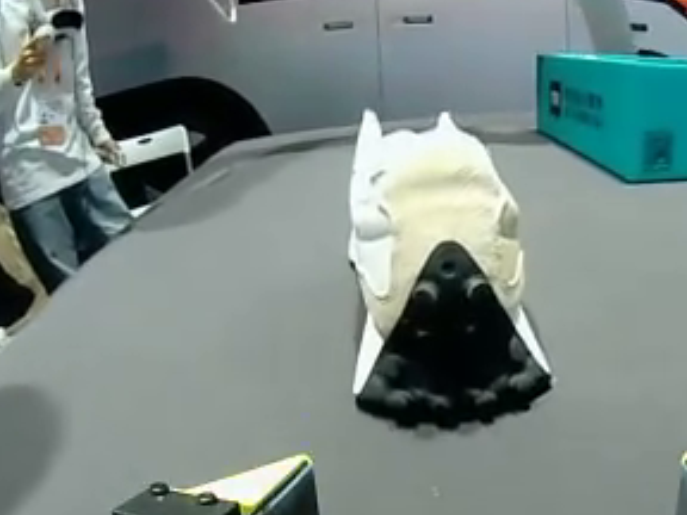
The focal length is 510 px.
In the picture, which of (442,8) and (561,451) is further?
(442,8)

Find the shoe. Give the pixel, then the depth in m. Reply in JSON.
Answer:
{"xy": [435, 272], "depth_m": 0.182}

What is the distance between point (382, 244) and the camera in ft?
0.654

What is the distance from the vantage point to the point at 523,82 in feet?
8.382

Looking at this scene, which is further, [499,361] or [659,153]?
[659,153]

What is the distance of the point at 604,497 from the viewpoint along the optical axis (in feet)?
0.506

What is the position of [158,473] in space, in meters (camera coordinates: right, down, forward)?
(-0.094, 0.097, 0.215)

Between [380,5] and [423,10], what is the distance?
231 millimetres

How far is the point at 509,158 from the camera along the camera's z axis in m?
0.657

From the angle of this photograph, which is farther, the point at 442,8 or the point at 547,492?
the point at 442,8

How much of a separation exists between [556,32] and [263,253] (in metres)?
2.636

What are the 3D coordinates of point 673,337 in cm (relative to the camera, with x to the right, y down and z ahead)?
(18.1, 4.4, 23.4)

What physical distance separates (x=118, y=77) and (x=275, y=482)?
3.097m

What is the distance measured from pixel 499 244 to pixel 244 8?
108.58 inches

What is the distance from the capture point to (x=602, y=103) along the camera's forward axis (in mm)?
541

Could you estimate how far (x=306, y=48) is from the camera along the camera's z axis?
2.570m

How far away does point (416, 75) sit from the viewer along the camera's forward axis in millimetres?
2588

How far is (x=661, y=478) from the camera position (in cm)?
15.3
